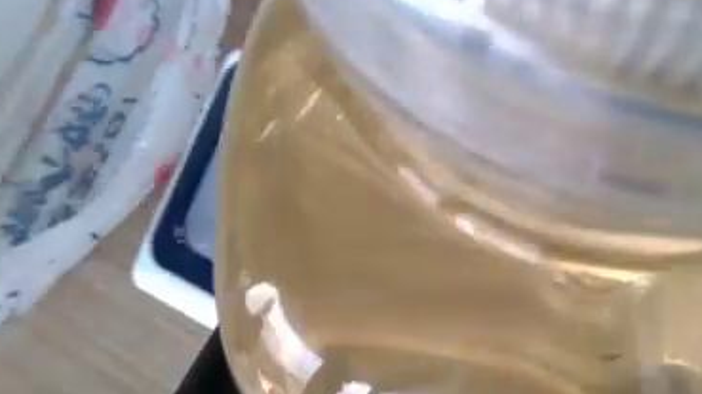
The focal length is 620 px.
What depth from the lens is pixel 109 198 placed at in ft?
1.08

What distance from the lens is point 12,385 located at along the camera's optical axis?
332 millimetres

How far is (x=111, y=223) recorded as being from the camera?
329 millimetres

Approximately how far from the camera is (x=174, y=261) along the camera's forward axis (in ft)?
0.82

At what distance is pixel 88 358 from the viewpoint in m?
0.32

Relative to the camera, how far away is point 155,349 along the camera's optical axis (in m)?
0.31

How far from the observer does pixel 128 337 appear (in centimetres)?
31.6

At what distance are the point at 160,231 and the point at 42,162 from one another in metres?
0.16

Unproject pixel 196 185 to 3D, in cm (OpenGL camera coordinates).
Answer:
(-6.0, 0.4, -25.8)

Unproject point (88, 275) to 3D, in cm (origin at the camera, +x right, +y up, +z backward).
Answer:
(-13.4, -4.1, -33.9)

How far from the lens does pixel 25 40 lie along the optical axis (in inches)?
16.25

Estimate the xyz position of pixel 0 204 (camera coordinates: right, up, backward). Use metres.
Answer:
(-0.196, -0.005, -0.378)

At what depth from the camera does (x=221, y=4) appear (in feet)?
1.05
